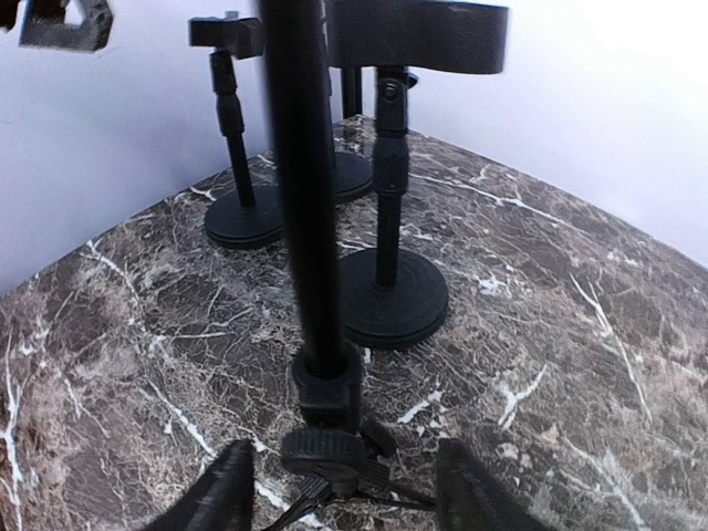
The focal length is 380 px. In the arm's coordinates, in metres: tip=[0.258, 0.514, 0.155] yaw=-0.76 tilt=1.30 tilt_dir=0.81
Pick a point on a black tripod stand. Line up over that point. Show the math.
Black tripod stand: at (315, 256)
Spot straight below the gripper: (344, 458)
Offset right in the image ≈ -0.004 m
Offset up in the image ≈ 0.018 m
Image right, in the arm's axes = (cos(yaw), sin(yaw)) = (cos(-0.76), sin(-0.76)) = (0.725, -0.689)
Image up, in the arm's axes = (-sin(yaw), cos(yaw)) = (0.689, 0.725)
Move = offset right × image right + offset up × image up = -0.004 × (0.725, -0.689) + 0.018 × (0.689, 0.725) = (0.010, 0.016) m
New position = tip + move = (0.258, 0.514) + (0.010, 0.016) = (0.268, 0.530) m
Length of the move = √(0.010² + 0.016²) = 0.019 m
Lined up before moving (within 0.02 m)? 0.019 < 0.02, so yes
